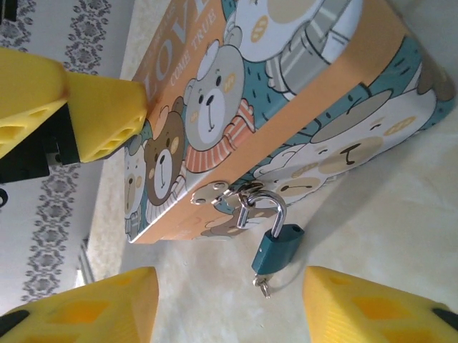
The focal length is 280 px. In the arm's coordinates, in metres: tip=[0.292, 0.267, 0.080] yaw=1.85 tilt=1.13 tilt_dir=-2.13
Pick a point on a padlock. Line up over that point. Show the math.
Padlock: pixel (280, 242)
Spot straight below the gripper: (350, 273)
Error right in the image ≈ -0.022 m
Error up in the image ≈ 0.015 m
Image right, in the arm's axes = (cos(yaw), sin(yaw)) = (cos(1.85), sin(1.85)) = (-0.276, 0.961)
Image up, in the arm's axes = (-sin(yaw), cos(yaw)) = (-0.961, -0.276)
Move = error right * image right + error up * image up = -0.022 * (-0.276, 0.961) + 0.015 * (-0.961, -0.276) = (-0.008, -0.025) m
Goal = tip + move = (0.292, 0.267) + (-0.008, -0.025) = (0.284, 0.242) m
Distance to move = sqrt((-0.008)^2 + (-0.025)^2) = 0.026 m
Lined up before moving (within 0.02 m)? 0.026 >= 0.02, so no
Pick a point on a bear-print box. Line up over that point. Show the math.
Bear-print box: pixel (279, 93)
Spot straight below the gripper: (350, 273)
Error right in the image ≈ 0.031 m, ignoring height (the point only appears left of the landing spot because of the viewpoint)
Error up in the image ≈ 0.054 m
Image right, in the arm's axes = (cos(yaw), sin(yaw)) = (cos(1.85), sin(1.85)) = (-0.276, 0.961)
Image up, in the arm's axes = (-sin(yaw), cos(yaw)) = (-0.961, -0.276)
Move = error right * image right + error up * image up = 0.031 * (-0.276, 0.961) + 0.054 * (-0.961, -0.276) = (-0.060, 0.015) m
Goal = tip + move = (0.292, 0.267) + (-0.060, 0.015) = (0.232, 0.282) m
Distance to move = sqrt((-0.060)^2 + 0.015^2) = 0.062 m
Lined up before moving (within 0.02 m)? 0.062 >= 0.02, so no
